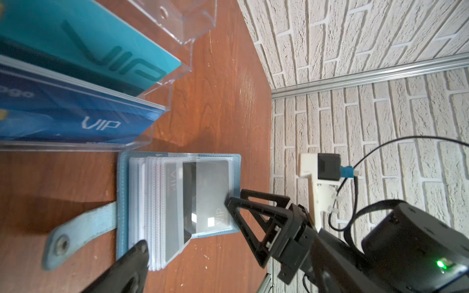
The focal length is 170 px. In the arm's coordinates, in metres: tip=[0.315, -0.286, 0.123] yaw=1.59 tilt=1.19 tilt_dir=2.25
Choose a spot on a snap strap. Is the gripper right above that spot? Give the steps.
Snap strap: pixel (83, 228)
Spot straight below the gripper: (118, 225)
Offset right in the image ~ -0.022 m
Offset up in the image ~ 0.002 m
Image right, in the arm's axes = (cos(yaw), sin(yaw)) = (cos(1.59), sin(1.59)) = (-0.019, 1.000)
Image up, in the arm's axes = (-sin(yaw), cos(yaw)) = (-1.000, -0.019)
Move = offset right * image right + offset up * image up = -0.022 * (-0.019, 1.000) + 0.002 * (-1.000, -0.019) = (-0.002, -0.022) m
New position = tip + move = (0.315, -0.286) + (-0.002, -0.022) = (0.313, -0.308) m
Length of the move = sqrt((-0.002)**2 + (-0.022)**2) = 0.022 m
Lined up (within 0.02 m)? 0.022 >= 0.02, so no
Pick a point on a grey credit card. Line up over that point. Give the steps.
Grey credit card: pixel (210, 193)
Spot straight below the gripper: (118, 225)
Offset right in the image ~ 0.095 m
Offset up in the image ~ 0.018 m
Image right, in the arm's axes = (cos(yaw), sin(yaw)) = (cos(1.59), sin(1.59)) = (-0.019, 1.000)
Image up, in the arm's axes = (-sin(yaw), cos(yaw)) = (-1.000, -0.019)
Move = offset right * image right + offset up * image up = 0.095 * (-0.019, 1.000) + 0.018 * (-1.000, -0.019) = (-0.020, 0.095) m
New position = tip + move = (0.315, -0.286) + (-0.020, 0.095) = (0.295, -0.191) m
Length of the move = sqrt((-0.020)**2 + 0.095**2) = 0.097 m
Lined up before moving (within 0.02 m)? 0.097 >= 0.02, so no
